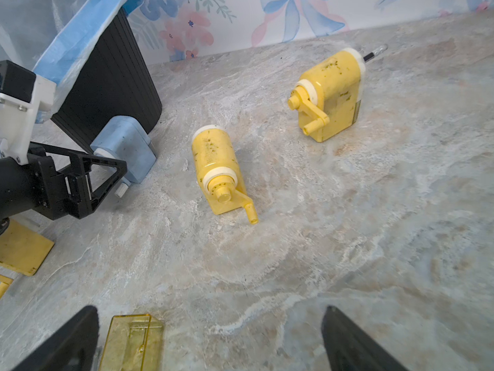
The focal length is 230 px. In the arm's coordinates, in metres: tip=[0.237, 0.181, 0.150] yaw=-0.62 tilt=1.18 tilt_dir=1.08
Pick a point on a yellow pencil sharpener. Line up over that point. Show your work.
Yellow pencil sharpener: at (220, 180)
Spot straight below the gripper: (264, 358)
Gap right in the picture ≈ -0.016 m
Gap up in the picture ≈ 0.127 m
Picture right, in the arm's axes = (cos(yaw), sin(yaw)) = (cos(-0.62), sin(-0.62)) = (0.814, -0.581)
Picture up, in the arm's axes = (-sin(yaw), cos(yaw)) = (0.581, 0.814)
Move = gap right × picture right + gap up × picture up = -0.016 × (0.814, -0.581) + 0.127 × (0.581, 0.814) = (0.061, 0.113) m
Target = tip + move = (0.237, 0.181) + (0.061, 0.113) = (0.298, 0.294) m
Distance to move = √(0.061² + 0.113²) = 0.128 m
Lined up to begin with (within 0.02 m)? 0.128 ≥ 0.02, so no
